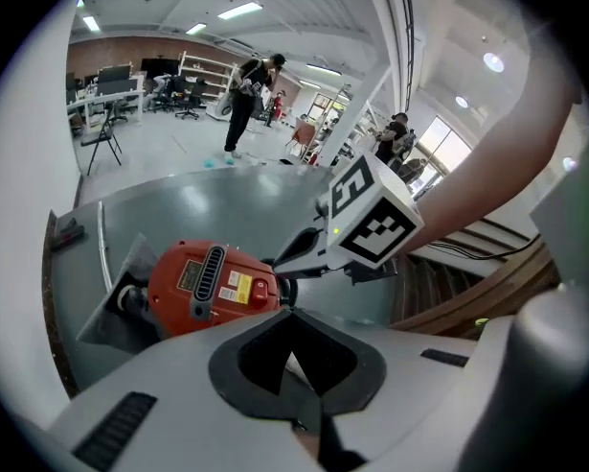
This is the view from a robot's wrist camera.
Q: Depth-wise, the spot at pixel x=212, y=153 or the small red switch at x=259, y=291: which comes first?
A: The nearer one is the small red switch at x=259, y=291.
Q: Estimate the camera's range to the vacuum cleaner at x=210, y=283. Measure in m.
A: It's roughly 0.211 m from the lens.
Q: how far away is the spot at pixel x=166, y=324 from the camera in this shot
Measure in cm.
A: About 16.5 cm.
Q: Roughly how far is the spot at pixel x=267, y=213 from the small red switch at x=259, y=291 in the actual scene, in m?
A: They're about 0.844 m apart.
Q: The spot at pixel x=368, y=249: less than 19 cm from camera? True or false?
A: true
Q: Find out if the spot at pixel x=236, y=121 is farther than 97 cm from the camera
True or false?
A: true
